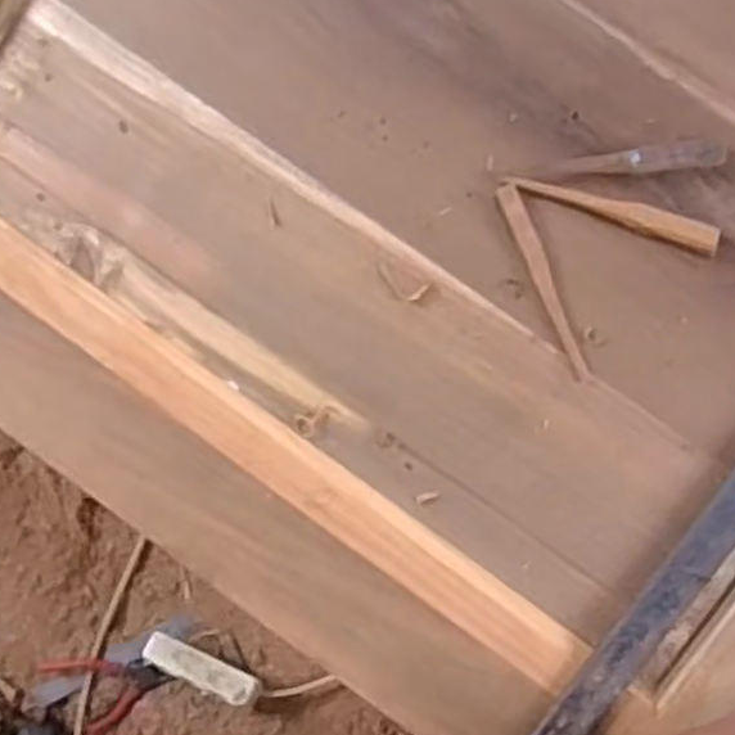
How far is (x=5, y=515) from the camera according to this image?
146.7cm

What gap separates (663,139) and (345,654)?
0.380 metres

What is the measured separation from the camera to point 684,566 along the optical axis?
59.0 centimetres

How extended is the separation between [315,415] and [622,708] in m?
0.276

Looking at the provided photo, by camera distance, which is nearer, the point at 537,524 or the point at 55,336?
the point at 537,524

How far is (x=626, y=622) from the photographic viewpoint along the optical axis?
0.595 meters

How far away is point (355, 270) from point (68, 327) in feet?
0.650

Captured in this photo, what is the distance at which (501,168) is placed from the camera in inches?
25.21

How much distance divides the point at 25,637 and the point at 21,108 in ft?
3.111

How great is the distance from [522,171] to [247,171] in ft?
0.582

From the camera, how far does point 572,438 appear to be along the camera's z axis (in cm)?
62.2

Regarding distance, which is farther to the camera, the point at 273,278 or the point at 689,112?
the point at 273,278

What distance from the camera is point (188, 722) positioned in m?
1.378

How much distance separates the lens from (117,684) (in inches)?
55.30

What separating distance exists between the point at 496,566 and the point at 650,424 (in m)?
0.134

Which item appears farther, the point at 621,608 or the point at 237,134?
the point at 237,134

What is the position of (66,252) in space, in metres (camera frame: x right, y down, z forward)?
(-0.200, -0.074, 0.715)

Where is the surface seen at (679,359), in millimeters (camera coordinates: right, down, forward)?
(193, -5, 606)

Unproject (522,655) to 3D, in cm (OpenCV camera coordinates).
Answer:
(10.0, 18.5, 61.9)

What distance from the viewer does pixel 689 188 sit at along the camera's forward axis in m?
0.613

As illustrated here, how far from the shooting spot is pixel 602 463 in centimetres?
61.7
